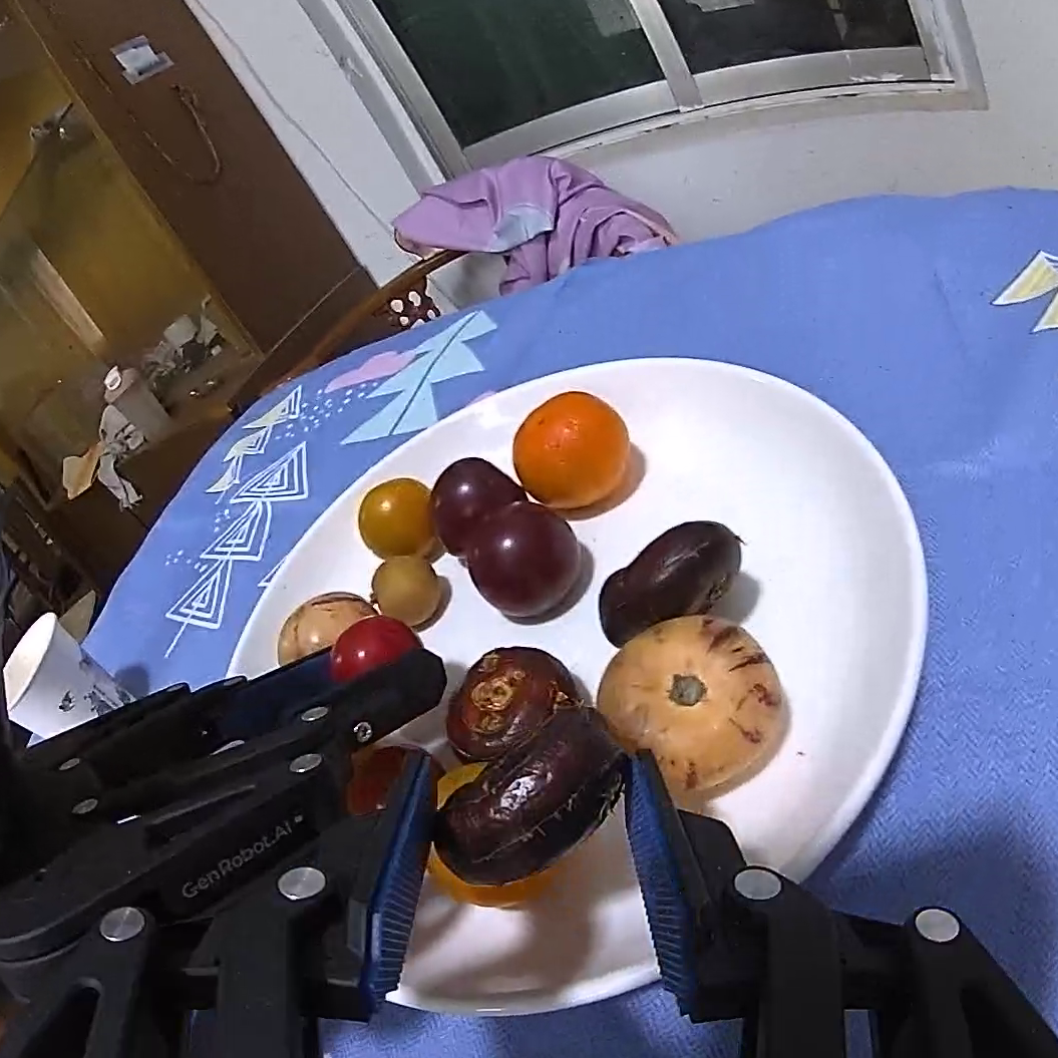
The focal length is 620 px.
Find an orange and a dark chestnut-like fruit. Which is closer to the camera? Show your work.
Orange: pixel (570, 445), depth ≈ 22.7 cm
Dark chestnut-like fruit: pixel (687, 568), depth ≈ 16.1 cm
Depths: 16.1 < 22.7
Answer: dark chestnut-like fruit
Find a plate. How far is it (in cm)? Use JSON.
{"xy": [737, 445], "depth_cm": 22.1}
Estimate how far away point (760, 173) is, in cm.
89.6
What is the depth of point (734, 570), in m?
0.166
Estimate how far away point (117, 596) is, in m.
0.454
